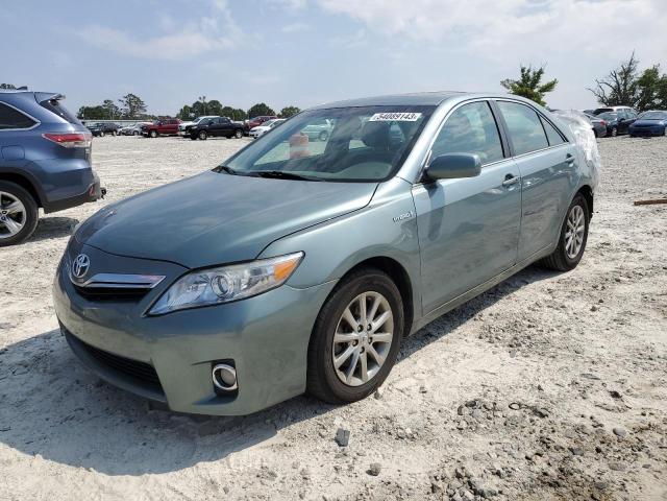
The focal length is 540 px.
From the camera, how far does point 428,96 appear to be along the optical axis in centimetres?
391

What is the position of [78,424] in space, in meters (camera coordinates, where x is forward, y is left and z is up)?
(2.79, 1.31, -0.89)

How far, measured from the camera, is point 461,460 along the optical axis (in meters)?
2.46

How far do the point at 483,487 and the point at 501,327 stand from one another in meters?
1.78

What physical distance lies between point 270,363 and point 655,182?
10320 millimetres

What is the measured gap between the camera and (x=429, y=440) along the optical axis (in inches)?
103

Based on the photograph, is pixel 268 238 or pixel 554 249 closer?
pixel 268 238

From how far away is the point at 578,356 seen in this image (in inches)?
135

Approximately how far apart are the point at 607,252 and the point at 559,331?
7.58 feet

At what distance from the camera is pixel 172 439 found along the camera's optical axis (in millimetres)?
2664

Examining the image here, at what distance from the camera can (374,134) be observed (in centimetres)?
354

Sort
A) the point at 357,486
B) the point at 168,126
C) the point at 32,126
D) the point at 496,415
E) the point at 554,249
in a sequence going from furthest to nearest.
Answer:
the point at 168,126
the point at 32,126
the point at 554,249
the point at 496,415
the point at 357,486

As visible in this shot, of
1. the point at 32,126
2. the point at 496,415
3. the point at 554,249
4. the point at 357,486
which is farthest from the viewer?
the point at 32,126

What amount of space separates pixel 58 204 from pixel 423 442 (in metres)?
5.67

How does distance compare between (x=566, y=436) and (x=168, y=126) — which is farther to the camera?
(x=168, y=126)

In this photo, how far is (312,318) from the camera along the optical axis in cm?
254

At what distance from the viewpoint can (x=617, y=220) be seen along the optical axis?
7027 millimetres

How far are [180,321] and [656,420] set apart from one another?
2378 millimetres

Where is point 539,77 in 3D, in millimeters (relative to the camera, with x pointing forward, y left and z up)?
(48156, -18322, 15353)

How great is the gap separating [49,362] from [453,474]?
259 centimetres

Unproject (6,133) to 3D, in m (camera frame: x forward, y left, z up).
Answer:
(6.27, 3.78, 1.36)

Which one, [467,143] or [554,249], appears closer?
[467,143]

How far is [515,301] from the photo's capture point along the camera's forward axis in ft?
14.4
